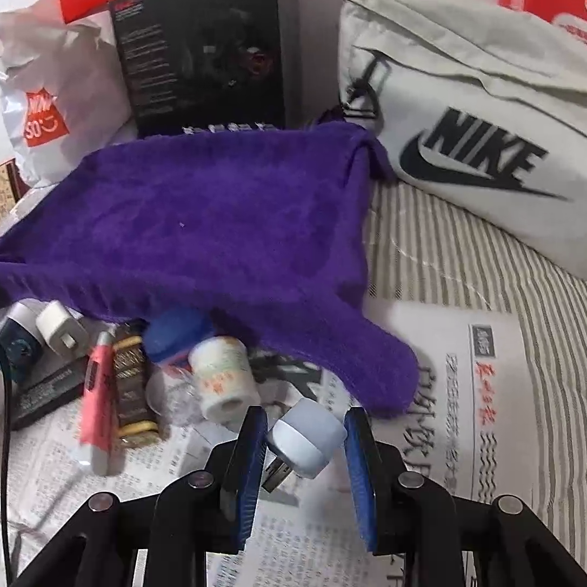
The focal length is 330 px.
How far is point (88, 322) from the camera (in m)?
0.20
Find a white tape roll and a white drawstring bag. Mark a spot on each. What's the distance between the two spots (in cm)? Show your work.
White tape roll: pixel (225, 385), depth ≈ 14.2 cm
White drawstring bag: pixel (495, 112), depth ≈ 17.1 cm
Offset in the image plane ≈ 24.9 cm
Depth offset = 17.1 − 14.2 = 2.9 cm
Total distance = √(offset in the image plane² + depth offset²) = √(24.9² + 2.9²) = 25.1 cm
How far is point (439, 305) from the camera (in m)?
0.19
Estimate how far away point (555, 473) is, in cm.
12.9
